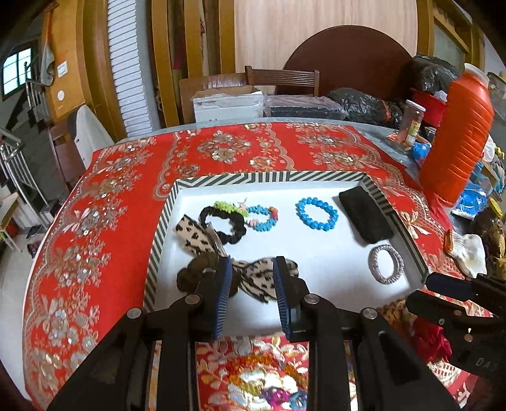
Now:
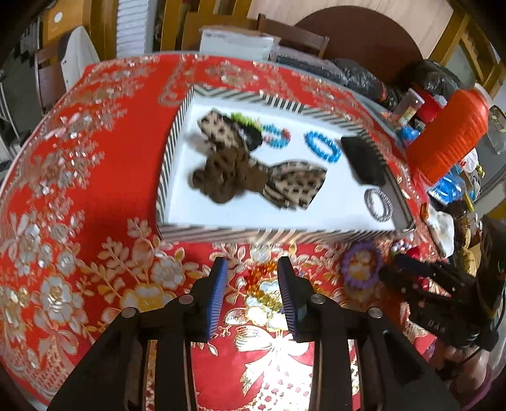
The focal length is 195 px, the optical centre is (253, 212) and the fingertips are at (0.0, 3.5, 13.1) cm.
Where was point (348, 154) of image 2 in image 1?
[347, 212]
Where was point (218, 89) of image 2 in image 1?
[200, 178]
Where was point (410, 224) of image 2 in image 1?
[424, 276]
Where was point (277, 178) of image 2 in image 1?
[253, 276]
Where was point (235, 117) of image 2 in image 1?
[218, 206]
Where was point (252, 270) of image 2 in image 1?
[234, 363]
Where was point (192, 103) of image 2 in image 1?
[181, 196]
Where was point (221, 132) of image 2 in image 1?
[194, 238]
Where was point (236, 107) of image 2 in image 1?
[223, 191]
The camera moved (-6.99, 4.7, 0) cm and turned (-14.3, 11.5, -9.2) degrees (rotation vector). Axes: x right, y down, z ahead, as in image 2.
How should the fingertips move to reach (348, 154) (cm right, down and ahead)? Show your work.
Same point in image 1: (347, 212)
Lens distortion: too large to triangulate
Estimated depth ~ 29.6 cm
Right of the camera ~ 16.3 cm
Down from the camera ~ -9.9 cm
From the fingertips = (right, down, depth) - fingertips = (16.3, -9.9, 29.6) - (0.0, 3.5, 13.1) = (16.3, -13.4, 16.5) cm
Would closing now pinch that exact spot? no
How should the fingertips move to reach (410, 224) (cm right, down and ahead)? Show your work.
Same point in image 1: (424, 276)
Lens distortion: significant, but it mostly cancels in the depth
Corrected for the turn = (424, 276) rotated by (14.3, -11.5, 9.2) degrees = (351, 239)
Shift in x = 351 - 410 = -59 px
Pixels from centre = 351 - 253 = 98 px
Depth = (focal length * move right - pixels from centre * move ahead) / shift = (195 * (-6.99) - 98 * 0) / (-59) = (-1363.05 - 0) / (-59) = -1363.05 / (-59) = 23.1 cm
Right of the camera ~ 24.5 cm
Down from the camera ~ 1.9 cm
From the fingertips = (right, down, depth) - fingertips = (24.5, 1.9, 23.1) - (0.0, 3.5, 13.1) = (24.5, -1.6, 10.0) cm
Would closing now pinch that exact spot? no
